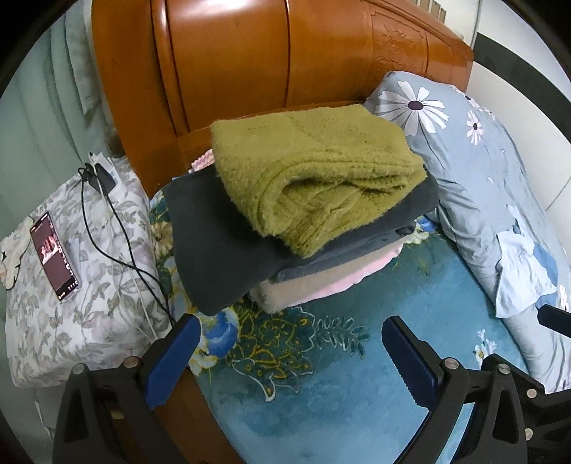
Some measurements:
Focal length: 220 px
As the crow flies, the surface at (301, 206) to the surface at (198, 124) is 40.4 centimetres.
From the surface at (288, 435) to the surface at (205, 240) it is 30.9 centimetres.
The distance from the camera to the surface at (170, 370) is 7.4 centimetres.
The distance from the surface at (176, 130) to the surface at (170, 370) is 48.2 centimetres.
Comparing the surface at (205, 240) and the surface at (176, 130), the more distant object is the surface at (176, 130).
